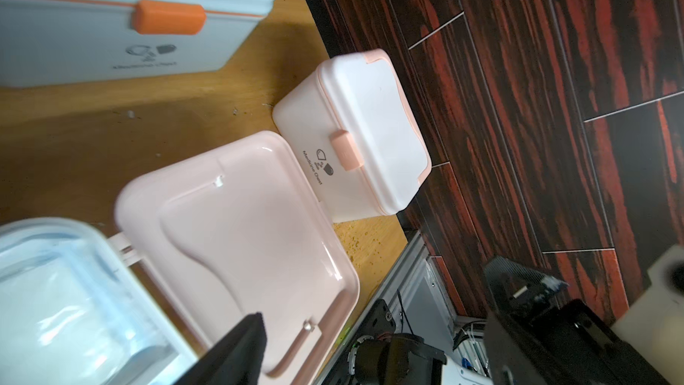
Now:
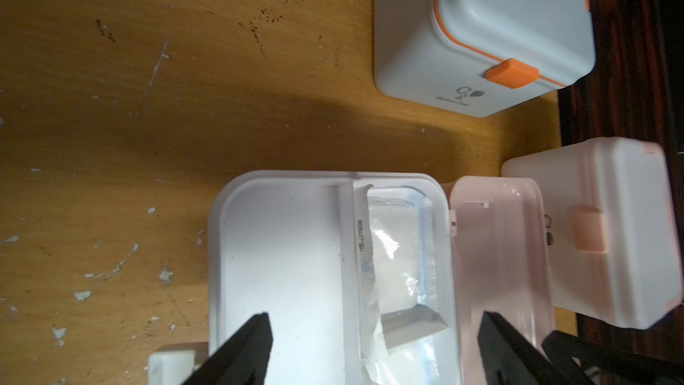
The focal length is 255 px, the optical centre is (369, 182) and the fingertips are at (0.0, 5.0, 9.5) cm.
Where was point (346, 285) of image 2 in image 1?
out of view
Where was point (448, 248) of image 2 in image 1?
[134, 280]
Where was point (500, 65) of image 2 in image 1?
[137, 12]
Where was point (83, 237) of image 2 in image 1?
out of view
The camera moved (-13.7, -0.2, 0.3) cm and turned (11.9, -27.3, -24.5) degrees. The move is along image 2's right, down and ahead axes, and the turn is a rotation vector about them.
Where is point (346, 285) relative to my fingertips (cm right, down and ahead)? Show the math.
Same point in image 1: out of view, so can't triangulate
Depth ≈ 15.9 cm
Right of the camera ≈ -1.5 cm
Down from the camera ≈ 6.0 cm
From the fingertips = (right, down, depth) - fingertips = (-1.5, 6.0, 15.9) - (0.0, 5.0, 9.5) = (-1.5, 1.0, 6.4) cm
If I closed now, would that point be between the fingertips? no
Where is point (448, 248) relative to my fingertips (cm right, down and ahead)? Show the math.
Same point in image 1: (134, 280)
Lens distortion: small
Corrected for the turn = (134, 280) rotated by (-11.9, 27.3, 24.5) degrees = (267, 244)
Parallax in x = 267 - 448 = -181 px
Pixels from centre = 267 - 369 = -102 px
Depth = (focal length * move right - pixels from centre * move ahead) / parallax = (255 * (-13.7) - (-102) * 0.3) / (-181) = (-3493.5 - (-30.6)) / (-181) = -3462.9 / (-181) = 19.1 cm
Right of the camera ≈ 5.9 cm
Down from the camera ≈ 4.6 cm
From the fingertips = (right, down, depth) - fingertips = (5.9, 4.6, 19.1) - (0.0, 5.0, 9.5) = (5.9, -0.4, 9.6) cm
If I closed now, would that point be between the fingertips? no
